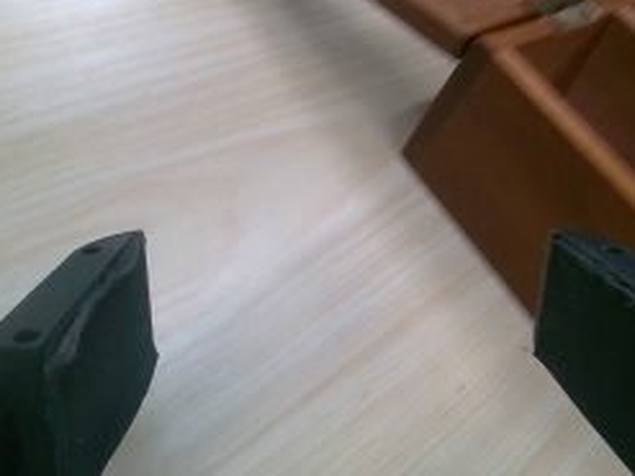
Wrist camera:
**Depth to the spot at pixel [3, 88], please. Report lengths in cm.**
15.8 centimetres

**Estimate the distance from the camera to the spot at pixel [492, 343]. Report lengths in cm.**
16.5 centimetres

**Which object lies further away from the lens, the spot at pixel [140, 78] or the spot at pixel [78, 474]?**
The spot at pixel [140, 78]

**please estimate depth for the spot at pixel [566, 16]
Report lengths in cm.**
16.8 centimetres

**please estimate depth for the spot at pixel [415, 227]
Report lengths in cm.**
17.7 centimetres

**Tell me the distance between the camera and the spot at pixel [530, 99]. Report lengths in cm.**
14.2 centimetres

